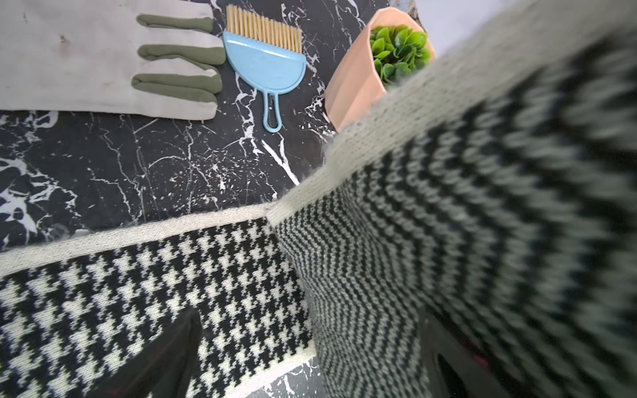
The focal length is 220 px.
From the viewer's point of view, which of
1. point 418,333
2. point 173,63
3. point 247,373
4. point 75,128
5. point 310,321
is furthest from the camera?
point 310,321

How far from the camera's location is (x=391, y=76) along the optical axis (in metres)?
0.28

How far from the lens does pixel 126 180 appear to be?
0.23 meters

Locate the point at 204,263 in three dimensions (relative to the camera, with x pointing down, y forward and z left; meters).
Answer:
(0.071, 0.248, 0.120)

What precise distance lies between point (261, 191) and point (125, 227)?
142 mm

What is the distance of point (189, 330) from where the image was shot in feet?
0.27

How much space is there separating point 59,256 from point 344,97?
33.4 centimetres

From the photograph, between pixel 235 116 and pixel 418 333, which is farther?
pixel 235 116

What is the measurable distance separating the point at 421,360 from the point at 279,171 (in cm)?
25.0

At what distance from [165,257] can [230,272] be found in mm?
68

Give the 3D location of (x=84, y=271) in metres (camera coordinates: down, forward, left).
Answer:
(0.065, 0.201, 0.206)

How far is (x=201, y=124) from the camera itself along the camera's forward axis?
26.6 centimetres

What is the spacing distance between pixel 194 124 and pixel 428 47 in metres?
0.32

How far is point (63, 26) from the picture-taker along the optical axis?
0.682 feet

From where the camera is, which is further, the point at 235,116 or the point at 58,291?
the point at 235,116

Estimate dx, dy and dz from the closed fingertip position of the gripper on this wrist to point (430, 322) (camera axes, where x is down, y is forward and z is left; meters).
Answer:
(-0.005, -0.011, -0.045)

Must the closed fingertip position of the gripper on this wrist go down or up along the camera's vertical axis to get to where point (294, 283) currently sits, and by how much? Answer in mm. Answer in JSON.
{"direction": "down", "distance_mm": 59}

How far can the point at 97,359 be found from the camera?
0.649 feet

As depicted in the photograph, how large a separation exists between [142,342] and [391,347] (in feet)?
0.78

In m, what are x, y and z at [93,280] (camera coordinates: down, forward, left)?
(0.073, 0.203, 0.200)

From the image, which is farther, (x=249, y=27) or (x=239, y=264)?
(x=249, y=27)

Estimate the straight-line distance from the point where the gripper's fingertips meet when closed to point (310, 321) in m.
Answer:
0.23

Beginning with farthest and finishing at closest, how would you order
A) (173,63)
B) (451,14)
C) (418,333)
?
1. (451,14)
2. (173,63)
3. (418,333)

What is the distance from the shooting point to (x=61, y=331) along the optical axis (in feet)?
0.62

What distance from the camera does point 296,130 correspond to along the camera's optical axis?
32.6cm

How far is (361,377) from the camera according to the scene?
13.7cm

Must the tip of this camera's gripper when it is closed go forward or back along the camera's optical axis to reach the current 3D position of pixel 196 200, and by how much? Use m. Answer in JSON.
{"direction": "forward", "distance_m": 0.158}
